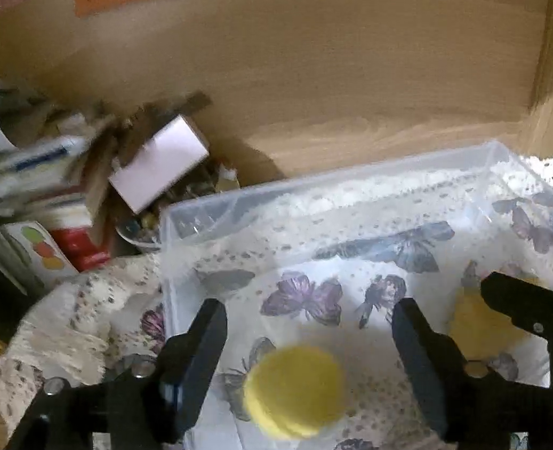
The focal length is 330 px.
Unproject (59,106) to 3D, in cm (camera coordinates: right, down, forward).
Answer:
(-18.8, -9.9, 22.2)

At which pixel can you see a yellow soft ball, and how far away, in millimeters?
(293, 390), 141 millimeters

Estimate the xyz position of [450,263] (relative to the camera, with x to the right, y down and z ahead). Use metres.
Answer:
(0.133, 0.030, 0.226)

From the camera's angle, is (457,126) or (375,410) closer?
(375,410)

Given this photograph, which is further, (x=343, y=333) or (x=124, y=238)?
(x=124, y=238)

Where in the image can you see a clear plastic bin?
(336, 192)

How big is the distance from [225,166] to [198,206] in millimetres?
93

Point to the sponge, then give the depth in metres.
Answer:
[476,324], 0.177 metres

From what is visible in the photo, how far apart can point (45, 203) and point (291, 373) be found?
0.18 m

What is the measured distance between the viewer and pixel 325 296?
0.22 m

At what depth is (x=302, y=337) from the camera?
0.649 feet

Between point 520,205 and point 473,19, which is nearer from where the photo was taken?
point 520,205

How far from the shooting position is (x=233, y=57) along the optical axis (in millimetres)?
250

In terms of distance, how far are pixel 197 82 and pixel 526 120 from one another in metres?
0.43

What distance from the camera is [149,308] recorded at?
0.685 feet

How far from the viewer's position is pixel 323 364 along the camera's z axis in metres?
0.15

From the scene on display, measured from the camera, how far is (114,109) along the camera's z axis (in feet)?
0.82

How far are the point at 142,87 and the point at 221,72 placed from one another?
6.9cm

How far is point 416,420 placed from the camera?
14.7 centimetres

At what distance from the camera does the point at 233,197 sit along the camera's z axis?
0.19 metres
